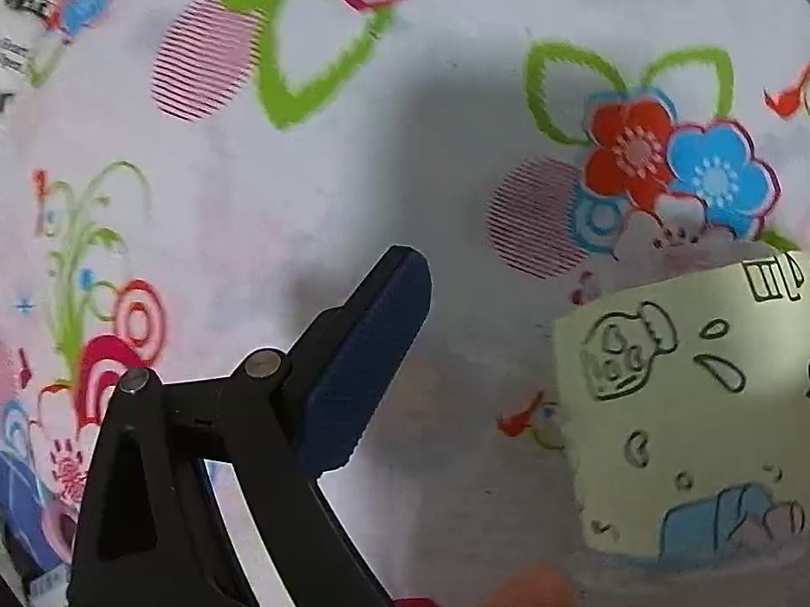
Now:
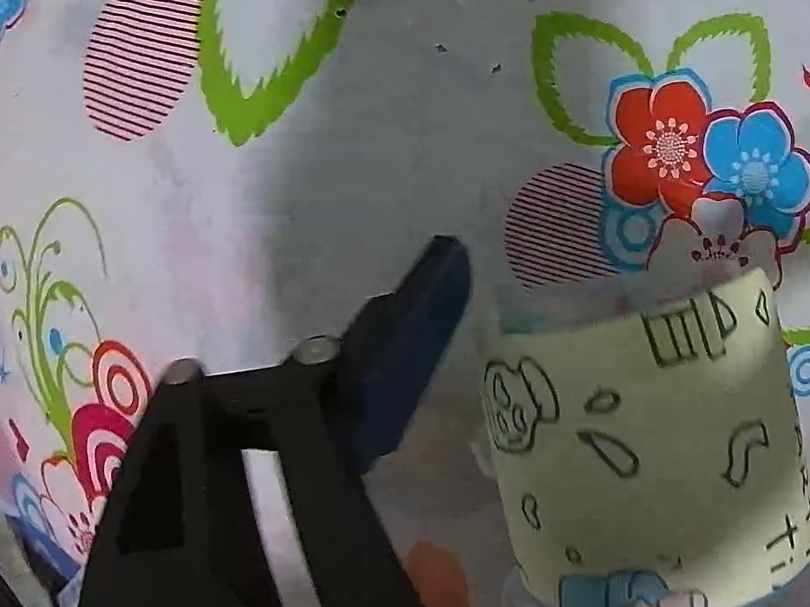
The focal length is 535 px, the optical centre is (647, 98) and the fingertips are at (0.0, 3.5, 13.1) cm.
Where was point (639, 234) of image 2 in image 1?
[606, 221]
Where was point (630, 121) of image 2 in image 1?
[603, 129]
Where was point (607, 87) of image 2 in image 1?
[586, 101]
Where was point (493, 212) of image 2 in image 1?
[481, 196]
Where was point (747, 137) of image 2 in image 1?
[709, 147]
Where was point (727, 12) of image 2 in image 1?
[695, 45]
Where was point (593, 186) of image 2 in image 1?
[569, 179]
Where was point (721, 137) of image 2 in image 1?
[684, 146]
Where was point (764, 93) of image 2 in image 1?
[726, 111]
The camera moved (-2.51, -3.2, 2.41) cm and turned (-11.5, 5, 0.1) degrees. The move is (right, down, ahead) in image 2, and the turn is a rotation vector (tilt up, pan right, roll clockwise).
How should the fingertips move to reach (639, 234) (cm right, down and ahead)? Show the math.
Match in image 1: (606, 221)
Lens distortion: small
Corrected for the turn = (606, 221) rotated by (11.5, -5, -0.1) degrees = (560, 112)
Disparity in y = 112 − 234 = -122 px
Pixels from centre = 112 − 98 = 14 px
Depth = (focal length × move down − pixels from centre × move ahead) / disparity = (535 × (-3.2) − 14 × 2.41) / (-122) = (-1712 − 33.74) / (-122) = -1745.74 / (-122) = 14.3 cm
Right of the camera = (x − centre x) × depth / focal length = (639 − 647) × 14.3 / 535 = -0.2 cm
Down from the camera = (y − centre y) × depth / focal length = (234 − 98) × 14.3 / 535 = 3.6 cm
From the fingertips = (right, down, depth) − fingertips = (-0.2, 3.6, 14.3) − (0.0, 3.5, 13.1) = (-0.2, 0.1, 1.2) cm
Between the fingers? maybe
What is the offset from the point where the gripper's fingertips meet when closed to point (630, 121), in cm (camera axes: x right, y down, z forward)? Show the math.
Match in image 1: (603, 129)
Lens distortion: small
Corrected for the turn = (603, 129) rotated by (11.5, -5, -0.1) degrees = (555, 21)
Disparity in y = 21 − 121 = -100 px
Pixels from centre = 21 − 98 = -77 px
Depth = (focal length × move down − pixels from centre × move ahead) / disparity = (535 × (-3.2) − (-77) × 2.41) / (-100) = (-1712 − (-185.57)) / (-100) = -1526.43 / (-100) = 15.3 cm
Right of the camera = (x − centre x) × depth / focal length = (630 − 647) × 15.3 / 535 = -0.5 cm
Down from the camera = (y − centre y) × depth / focal length = (121 − 98) × 15.3 / 535 = 0.7 cm
From the fingertips = (right, down, depth) − fingertips = (-0.5, 0.7, 15.3) − (0.0, 3.5, 13.1) = (-0.5, -2.8, 2.2) cm
Between the fingers? no
